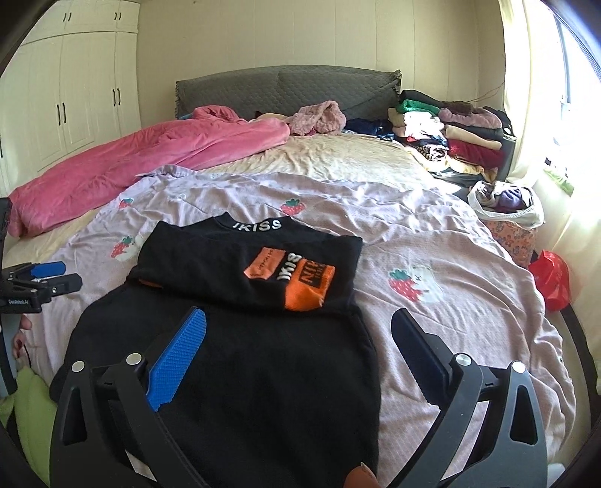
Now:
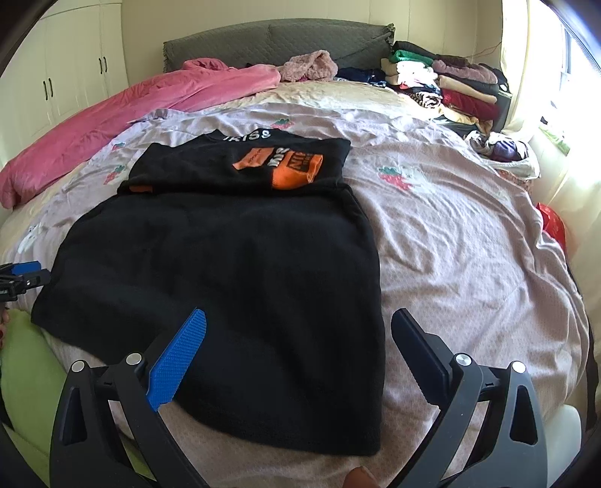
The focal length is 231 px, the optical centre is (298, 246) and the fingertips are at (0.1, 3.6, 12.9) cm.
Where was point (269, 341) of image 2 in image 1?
[286, 465]
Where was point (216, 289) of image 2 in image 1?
[237, 419]
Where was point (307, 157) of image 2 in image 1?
[319, 268]
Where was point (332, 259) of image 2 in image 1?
[340, 400]
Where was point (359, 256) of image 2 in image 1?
[364, 397]
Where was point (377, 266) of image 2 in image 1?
[379, 402]
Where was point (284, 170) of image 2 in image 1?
[296, 286]
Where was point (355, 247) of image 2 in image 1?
[362, 386]
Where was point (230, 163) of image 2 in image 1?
[240, 269]
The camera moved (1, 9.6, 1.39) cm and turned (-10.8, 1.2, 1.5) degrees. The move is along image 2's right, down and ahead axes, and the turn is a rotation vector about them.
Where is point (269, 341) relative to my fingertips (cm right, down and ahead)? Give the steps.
In image 1: (286, 465)
Lens distortion: too large to triangulate
Estimated depth ≈ 15.1 cm
Right of the camera ≈ -2.0 cm
Down from the camera ≈ 6.6 cm
Offset = (right, down, depth) - fingertips = (-2.0, 6.6, 15.1) - (0.1, 3.6, 12.9) = (-2.1, 3.0, 2.2) cm
Between the fingers? no
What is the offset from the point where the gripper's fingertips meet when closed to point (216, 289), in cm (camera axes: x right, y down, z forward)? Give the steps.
In image 1: (237, 419)
Lens distortion: too large to triangulate
Estimated depth ≈ 17.9 cm
Right of the camera ≈ -6.8 cm
Down from the camera ≈ 3.5 cm
Offset = (right, down, depth) - fingertips = (-6.8, 3.5, 17.9) - (0.1, 3.6, 12.9) = (-6.9, -0.1, 5.0) cm
Between the fingers? no
